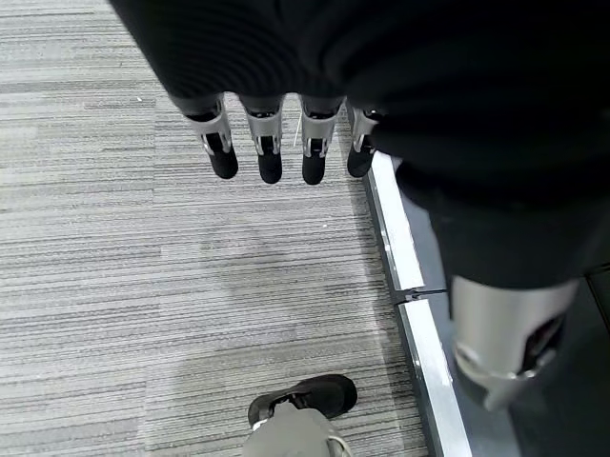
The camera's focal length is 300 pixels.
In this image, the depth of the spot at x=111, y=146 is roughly 67.6 cm.
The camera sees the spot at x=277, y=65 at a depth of 6.7 cm.
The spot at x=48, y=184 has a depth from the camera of 62.6 cm.
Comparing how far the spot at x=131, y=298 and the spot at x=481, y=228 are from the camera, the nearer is the spot at x=481, y=228.
